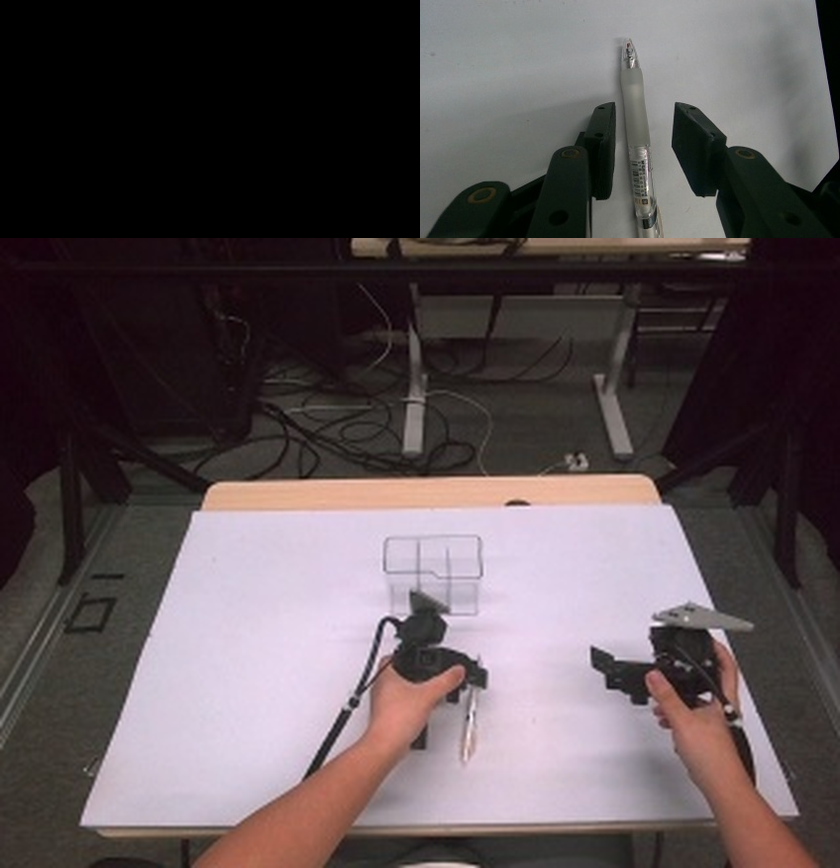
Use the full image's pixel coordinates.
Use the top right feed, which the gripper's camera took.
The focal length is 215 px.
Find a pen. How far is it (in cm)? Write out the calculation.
Location: (637, 149)
Endpoints: (626, 140), (649, 137)
Apparent size = √((649 − 626)² + (140 − 137)²) = 23 px
Actual size ≈ 1.2 cm
Depth = focal length × actual size ÷ apparent size = 215 × 1.2 ÷ 23 = 11.2 cm
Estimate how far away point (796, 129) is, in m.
0.242
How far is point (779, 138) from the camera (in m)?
0.216
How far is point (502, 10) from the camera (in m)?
0.079
